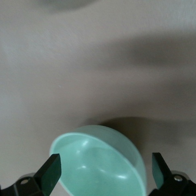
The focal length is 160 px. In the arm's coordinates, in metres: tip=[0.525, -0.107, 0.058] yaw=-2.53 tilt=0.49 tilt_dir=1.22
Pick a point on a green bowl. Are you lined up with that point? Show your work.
Green bowl: at (96, 163)
Spot straight below the gripper: (126, 127)
Offset right in the image ~ -0.048 m
Offset up in the image ~ -0.077 m
Image right, in the arm's axes = (cos(yaw), sin(yaw)) = (cos(-2.53), sin(-2.53)) = (-0.819, -0.574)
Image up, in the arm's axes = (-sin(yaw), cos(yaw)) = (0.574, -0.819)
Move = offset right * image right + offset up * image up = -0.048 * (-0.819, -0.574) + (-0.077) * (0.574, -0.819) = (-0.005, 0.091) m
Goal = tip + move = (0.525, -0.107) + (-0.005, 0.091) = (0.520, -0.016) m
Distance to move = sqrt((-0.005)**2 + 0.091**2) = 0.091 m
Lined up (within 0.02 m)? 0.091 >= 0.02, so no
